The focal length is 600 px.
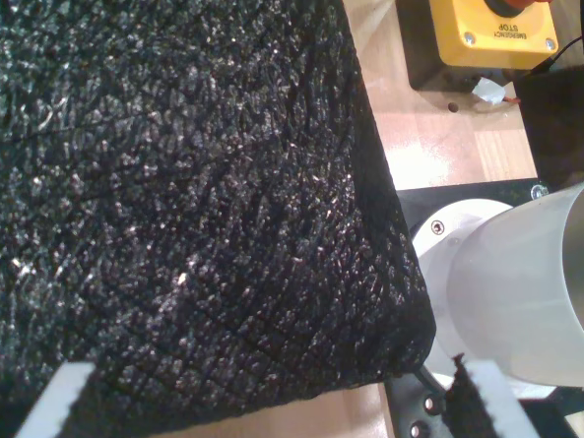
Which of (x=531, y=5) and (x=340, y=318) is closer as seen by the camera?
(x=340, y=318)

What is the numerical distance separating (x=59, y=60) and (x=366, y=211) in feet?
0.431

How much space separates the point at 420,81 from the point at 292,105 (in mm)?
156

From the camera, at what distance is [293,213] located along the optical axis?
23.2cm

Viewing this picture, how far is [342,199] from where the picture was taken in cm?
24.2

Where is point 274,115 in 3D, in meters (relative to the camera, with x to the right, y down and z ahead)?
(-0.007, -0.042, 0.245)

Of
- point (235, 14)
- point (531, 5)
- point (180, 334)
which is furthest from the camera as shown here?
point (531, 5)

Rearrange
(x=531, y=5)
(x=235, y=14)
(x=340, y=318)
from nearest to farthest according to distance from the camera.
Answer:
1. (x=340, y=318)
2. (x=235, y=14)
3. (x=531, y=5)

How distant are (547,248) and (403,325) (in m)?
0.072

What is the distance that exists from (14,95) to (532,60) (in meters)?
0.291

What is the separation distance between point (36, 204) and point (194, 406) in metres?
0.086

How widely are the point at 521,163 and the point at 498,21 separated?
0.328 feet

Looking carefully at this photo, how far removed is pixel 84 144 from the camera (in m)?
0.214

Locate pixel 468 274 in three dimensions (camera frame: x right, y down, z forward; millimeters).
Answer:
(90, 28, 308)

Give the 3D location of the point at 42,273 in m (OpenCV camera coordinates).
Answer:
(-0.081, 0.018, 0.196)

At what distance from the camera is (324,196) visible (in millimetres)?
240

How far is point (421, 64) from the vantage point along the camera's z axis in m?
0.372

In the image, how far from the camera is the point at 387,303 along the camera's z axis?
238mm

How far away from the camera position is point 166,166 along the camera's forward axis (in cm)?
22.1

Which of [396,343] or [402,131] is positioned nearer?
[396,343]

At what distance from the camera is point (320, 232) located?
233mm

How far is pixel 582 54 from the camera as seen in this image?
0.962m

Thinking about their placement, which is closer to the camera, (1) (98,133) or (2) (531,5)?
(1) (98,133)
